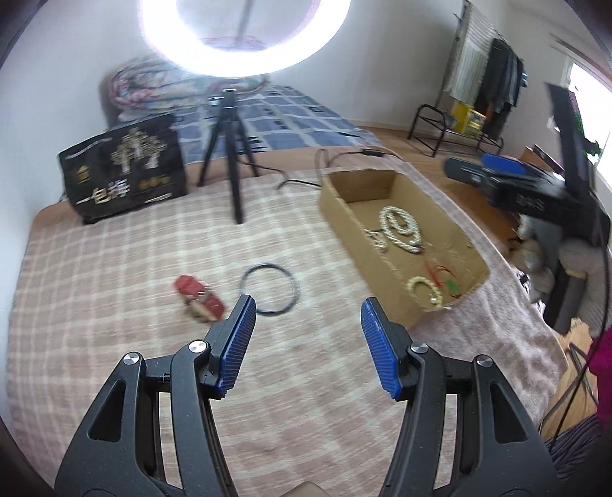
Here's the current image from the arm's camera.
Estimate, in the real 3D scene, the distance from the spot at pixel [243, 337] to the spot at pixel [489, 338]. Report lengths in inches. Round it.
Roughly 14 inches.
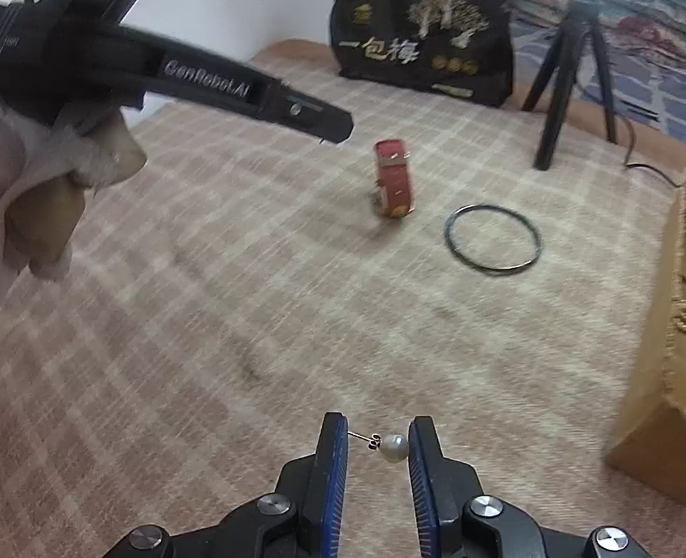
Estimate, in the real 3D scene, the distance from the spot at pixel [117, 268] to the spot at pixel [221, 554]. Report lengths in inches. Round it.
Roughly 12 inches.
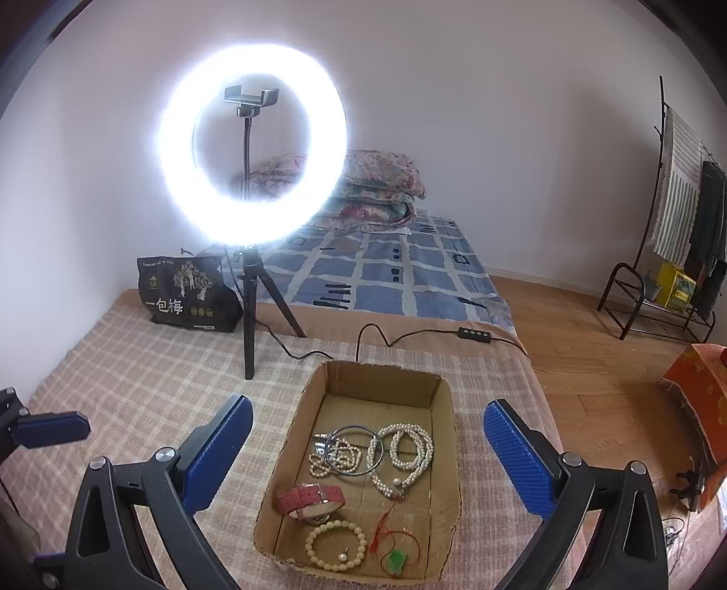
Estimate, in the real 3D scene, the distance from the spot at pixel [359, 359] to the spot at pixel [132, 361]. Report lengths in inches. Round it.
Roughly 17 inches.
